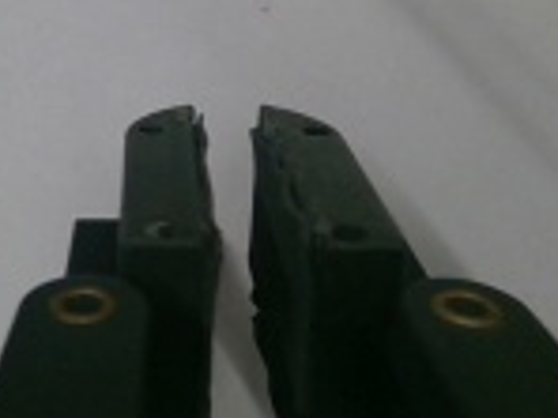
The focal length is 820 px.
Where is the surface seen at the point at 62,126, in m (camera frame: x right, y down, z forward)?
(-0.037, -0.014, 0.136)

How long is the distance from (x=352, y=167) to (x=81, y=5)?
79mm

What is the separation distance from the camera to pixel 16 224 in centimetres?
13.0

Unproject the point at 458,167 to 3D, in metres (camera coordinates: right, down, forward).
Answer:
(0.027, -0.007, 0.133)

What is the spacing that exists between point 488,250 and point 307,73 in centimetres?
4.0

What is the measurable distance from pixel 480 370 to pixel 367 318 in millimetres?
12

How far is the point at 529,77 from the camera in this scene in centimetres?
13.8

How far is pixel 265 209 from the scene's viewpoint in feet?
0.298

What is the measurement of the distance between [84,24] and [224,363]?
0.239 ft

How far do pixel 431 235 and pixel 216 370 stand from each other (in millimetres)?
43

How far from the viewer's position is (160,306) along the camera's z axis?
2.94 inches

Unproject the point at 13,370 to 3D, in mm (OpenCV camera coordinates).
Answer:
(-20, 12, 61)

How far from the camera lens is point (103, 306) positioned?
0.229ft

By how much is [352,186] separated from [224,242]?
0.028 m

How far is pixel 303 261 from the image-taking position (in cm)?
7.7

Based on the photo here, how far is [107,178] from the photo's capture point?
0.132m

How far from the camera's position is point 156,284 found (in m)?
0.074

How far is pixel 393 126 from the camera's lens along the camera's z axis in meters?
0.135
